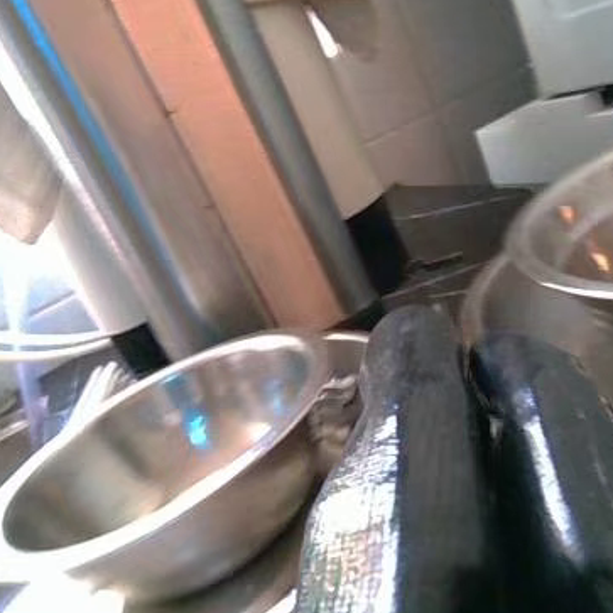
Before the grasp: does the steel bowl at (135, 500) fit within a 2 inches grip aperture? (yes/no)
No.
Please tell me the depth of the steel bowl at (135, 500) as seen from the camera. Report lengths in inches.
9.3 inches.
